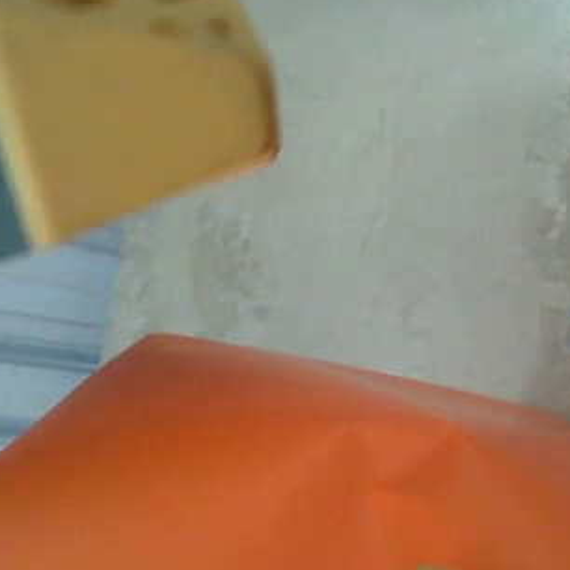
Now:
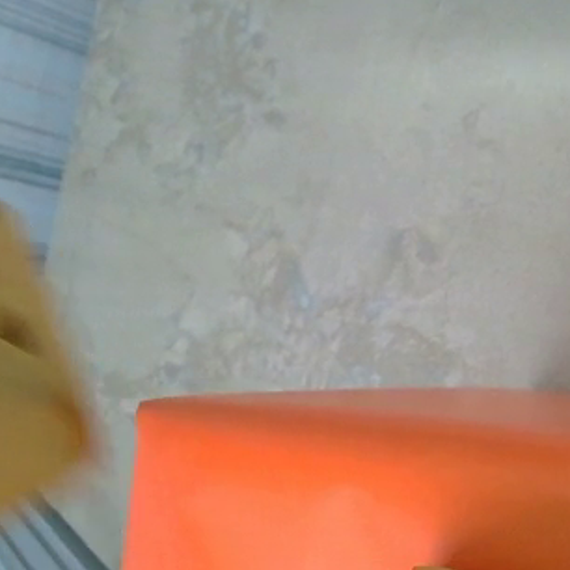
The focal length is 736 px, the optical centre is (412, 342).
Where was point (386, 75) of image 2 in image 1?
[343, 275]
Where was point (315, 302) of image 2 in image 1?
hidden
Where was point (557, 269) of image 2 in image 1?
hidden
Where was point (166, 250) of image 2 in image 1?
hidden
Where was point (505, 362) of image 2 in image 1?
hidden
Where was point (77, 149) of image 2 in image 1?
[111, 339]
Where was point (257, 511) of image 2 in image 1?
out of view
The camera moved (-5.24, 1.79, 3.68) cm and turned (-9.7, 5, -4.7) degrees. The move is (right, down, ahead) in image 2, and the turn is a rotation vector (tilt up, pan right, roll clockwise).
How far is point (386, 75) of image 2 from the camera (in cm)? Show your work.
In image 1: (343, 275)
Lens distortion: small
Without the rotation = (343, 275) rotated by (9.7, -5, 4.7) degrees = (285, 136)
Parallax in x = 285 − 386 = -101 px
Pixels from centre = 285 − 412 = -127 px
Depth = (focal length × move right − pixels from centre × move ahead) ÷ parallax = (736 × (-5.24) − (-127) × 3.68) ÷ (-101) = (-3856.64 − (-467.36)) ÷ (-101) = -3389.28 ÷ (-101) = 33.6 cm
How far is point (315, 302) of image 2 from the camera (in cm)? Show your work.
In image 1: hidden, so can't triangulate
Depth by eye ≈ 35.6 cm
